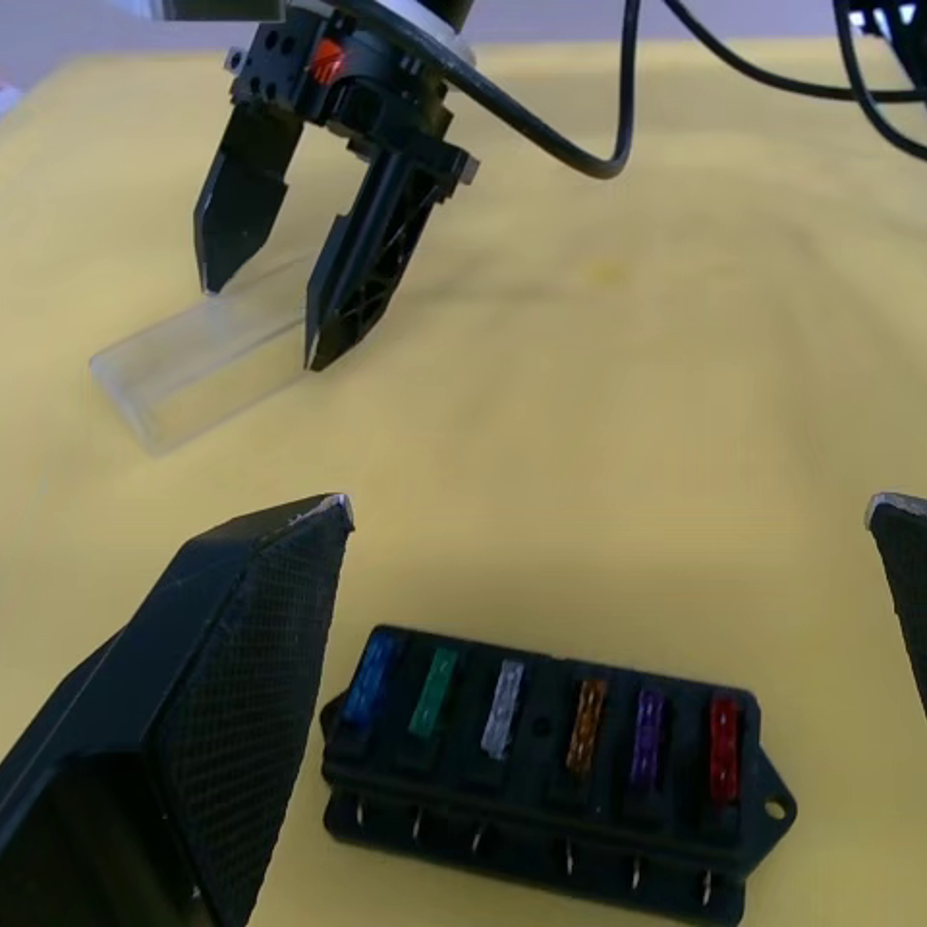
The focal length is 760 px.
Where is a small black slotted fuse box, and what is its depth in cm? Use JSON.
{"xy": [589, 781], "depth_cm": 15.1}
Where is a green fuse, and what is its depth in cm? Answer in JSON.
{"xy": [431, 700], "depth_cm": 16.2}
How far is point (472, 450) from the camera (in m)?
0.248
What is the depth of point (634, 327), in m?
0.286
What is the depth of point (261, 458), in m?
0.250
